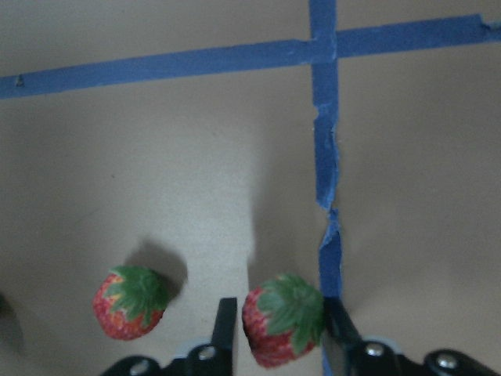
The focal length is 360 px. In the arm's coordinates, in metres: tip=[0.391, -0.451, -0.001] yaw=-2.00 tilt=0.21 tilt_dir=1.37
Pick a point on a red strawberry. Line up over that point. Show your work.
Red strawberry: at (282, 312)
Spot straight below the gripper: (279, 320)
Gap right in the image ~ 0.005 m
Gap up in the image ~ 0.018 m
Image right, in the arm's axes = (cos(yaw), sin(yaw)) = (cos(-2.00), sin(-2.00)) = (-0.416, -0.909)
Image up, in the arm's axes = (-sin(yaw), cos(yaw)) = (0.909, -0.416)
Move = gap right * image right + gap up * image up = 0.005 * (-0.416, -0.909) + 0.018 * (0.909, -0.416) = (0.014, -0.012) m
New position = tip + move = (0.391, -0.451) + (0.014, -0.012) = (0.405, -0.463) m
Length of the move = sqrt(0.014**2 + (-0.012)**2) = 0.018 m
Already lined up (within 0.02 m)? 0.018 < 0.02, so yes
